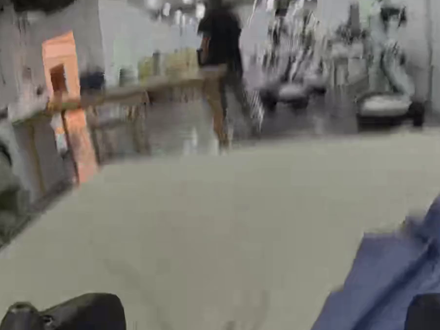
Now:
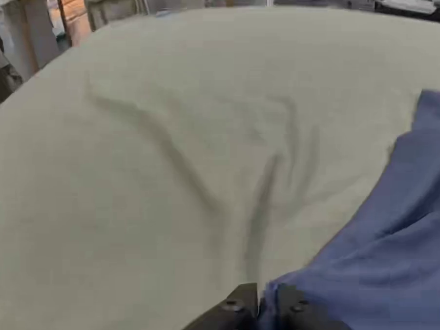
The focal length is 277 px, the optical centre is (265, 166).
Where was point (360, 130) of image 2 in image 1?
[299, 292]
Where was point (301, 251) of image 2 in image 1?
out of view
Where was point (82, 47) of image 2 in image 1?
[80, 193]
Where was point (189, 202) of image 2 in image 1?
out of view
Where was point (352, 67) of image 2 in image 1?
[306, 222]
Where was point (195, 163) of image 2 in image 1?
[175, 327]
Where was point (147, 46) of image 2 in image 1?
[140, 201]
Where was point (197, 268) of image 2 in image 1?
out of view
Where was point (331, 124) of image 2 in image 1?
[277, 289]
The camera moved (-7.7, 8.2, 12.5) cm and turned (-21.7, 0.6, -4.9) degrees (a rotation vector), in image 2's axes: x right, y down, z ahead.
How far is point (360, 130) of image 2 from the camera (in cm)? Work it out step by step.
Same point in image 1: (299, 292)
Lens distortion: too large to triangulate
Estimated depth: about 32.4 cm
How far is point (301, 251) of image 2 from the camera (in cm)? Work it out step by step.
Same point in image 1: out of view, so can't triangulate
Estimated depth: about 21.1 cm
